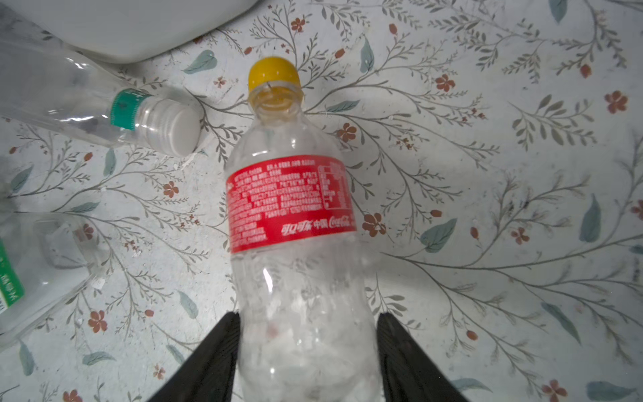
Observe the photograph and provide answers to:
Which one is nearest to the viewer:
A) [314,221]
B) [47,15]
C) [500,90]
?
[314,221]

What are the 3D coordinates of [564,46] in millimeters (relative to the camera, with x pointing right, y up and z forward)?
(207, 113, 183)

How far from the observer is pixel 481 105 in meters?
0.184

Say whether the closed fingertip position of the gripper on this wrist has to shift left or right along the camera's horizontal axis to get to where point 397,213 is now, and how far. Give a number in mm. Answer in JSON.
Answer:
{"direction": "right", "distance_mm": 71}

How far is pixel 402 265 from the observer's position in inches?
6.98

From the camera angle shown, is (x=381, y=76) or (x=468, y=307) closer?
(x=468, y=307)

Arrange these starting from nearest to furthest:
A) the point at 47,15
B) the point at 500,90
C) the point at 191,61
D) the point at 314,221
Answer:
the point at 314,221, the point at 47,15, the point at 500,90, the point at 191,61

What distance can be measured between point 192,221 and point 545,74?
0.315 metres

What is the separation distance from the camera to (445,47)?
19.2cm

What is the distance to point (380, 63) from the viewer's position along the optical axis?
196 mm

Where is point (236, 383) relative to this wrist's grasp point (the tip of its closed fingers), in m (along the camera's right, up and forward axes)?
(-0.053, -0.080, 0.073)

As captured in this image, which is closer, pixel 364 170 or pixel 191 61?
pixel 364 170

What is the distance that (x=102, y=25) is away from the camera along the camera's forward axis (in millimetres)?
162

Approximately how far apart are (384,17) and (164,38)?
0.624 ft

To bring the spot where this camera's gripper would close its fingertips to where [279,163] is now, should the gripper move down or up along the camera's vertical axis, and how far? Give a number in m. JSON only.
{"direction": "up", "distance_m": 0.063}

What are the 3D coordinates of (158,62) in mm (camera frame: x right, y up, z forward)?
(-145, 120, 215)

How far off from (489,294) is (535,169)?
0.323 ft

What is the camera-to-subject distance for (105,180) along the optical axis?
208 mm

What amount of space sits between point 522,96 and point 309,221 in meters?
0.215

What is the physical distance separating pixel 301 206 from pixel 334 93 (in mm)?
143

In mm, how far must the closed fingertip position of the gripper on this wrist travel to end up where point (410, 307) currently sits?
116

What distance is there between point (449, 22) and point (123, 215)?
0.329 metres

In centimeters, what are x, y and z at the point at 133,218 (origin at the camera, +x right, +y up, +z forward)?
(-15.8, -1.9, 20.2)

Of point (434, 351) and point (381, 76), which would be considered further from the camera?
point (381, 76)

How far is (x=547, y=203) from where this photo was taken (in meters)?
0.172

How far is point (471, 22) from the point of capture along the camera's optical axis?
0.629 feet

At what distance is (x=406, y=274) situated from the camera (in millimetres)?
176
